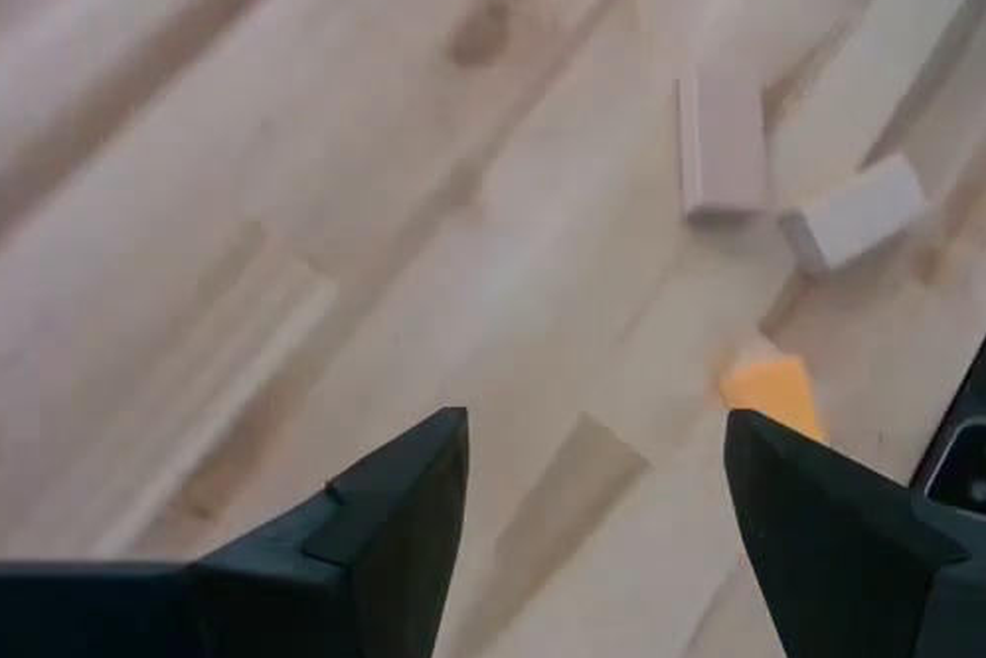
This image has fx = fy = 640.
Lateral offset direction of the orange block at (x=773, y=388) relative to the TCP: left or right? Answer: Right.
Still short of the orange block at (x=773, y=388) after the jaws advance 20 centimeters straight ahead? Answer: No.
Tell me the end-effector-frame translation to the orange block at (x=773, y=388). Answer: 7.5 centimeters right, 4.9 centimeters down and 12.5 centimeters forward.
